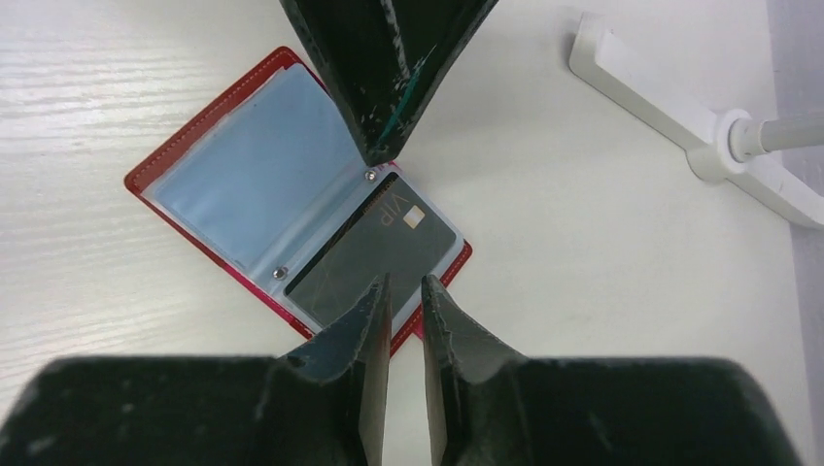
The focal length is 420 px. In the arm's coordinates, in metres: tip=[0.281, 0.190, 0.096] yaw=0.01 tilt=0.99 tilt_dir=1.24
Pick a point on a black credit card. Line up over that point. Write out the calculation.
Black credit card: at (393, 238)
Where the gripper would land: (343, 270)
Offset right in the picture ≈ 0.027 m
Offset up in the picture ≈ 0.016 m
Picture right, in the arm's axes = (cos(yaw), sin(yaw)) = (cos(0.01), sin(0.01)) = (1.000, 0.010)
Picture up, in the arm's axes = (-sin(yaw), cos(yaw)) = (-0.010, 1.000)
Move = offset right × picture right + offset up × picture up = 0.027 × (1.000, 0.010) + 0.016 × (-0.010, 1.000) = (0.027, 0.016) m
Goal = tip + move = (0.281, 0.190) + (0.027, 0.016) = (0.308, 0.206) m
Length of the move = √(0.027² + 0.016²) = 0.031 m
Lined up to begin with (within 0.02 m)? 0.031 ≥ 0.02, so no
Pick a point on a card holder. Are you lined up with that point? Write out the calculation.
Card holder: at (258, 182)
Where the gripper would land: (343, 270)
Offset right in the picture ≈ -0.041 m
Offset up in the picture ≈ 0.043 m
Picture right, in the arm's axes = (cos(yaw), sin(yaw)) = (cos(0.01), sin(0.01)) = (1.000, 0.010)
Picture up, in the arm's axes = (-sin(yaw), cos(yaw)) = (-0.010, 1.000)
Move = offset right × picture right + offset up × picture up = -0.041 × (1.000, 0.010) + 0.043 × (-0.010, 1.000) = (-0.041, 0.043) m
Goal = tip + move = (0.281, 0.190) + (-0.041, 0.043) = (0.240, 0.233) m
Length of the move = √((-0.041)² + 0.043²) = 0.059 m
Lined up (within 0.02 m)? 0.059 ≥ 0.02, so no
